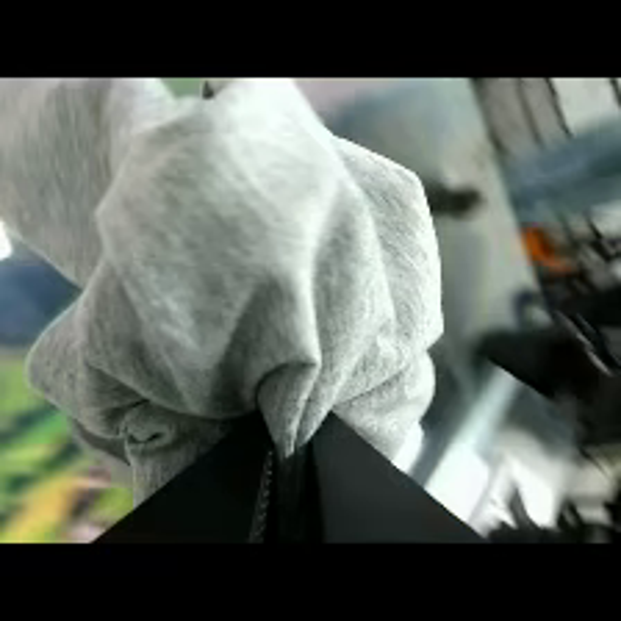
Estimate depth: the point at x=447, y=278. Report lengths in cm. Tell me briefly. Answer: Along the camera's viewing axis, the point at x=447, y=278 is 91.1 centimetres out.
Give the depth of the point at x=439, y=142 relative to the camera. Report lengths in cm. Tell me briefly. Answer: Relative to the camera, the point at x=439, y=142 sits at a depth of 96.5 centimetres.
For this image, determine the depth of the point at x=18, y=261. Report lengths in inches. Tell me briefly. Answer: The depth of the point at x=18, y=261 is 17.2 inches.
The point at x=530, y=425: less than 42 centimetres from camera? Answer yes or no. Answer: No
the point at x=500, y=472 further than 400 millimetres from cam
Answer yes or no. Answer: Yes
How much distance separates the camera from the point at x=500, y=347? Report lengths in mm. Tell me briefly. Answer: The point at x=500, y=347 lies at roughly 956 millimetres from the camera.
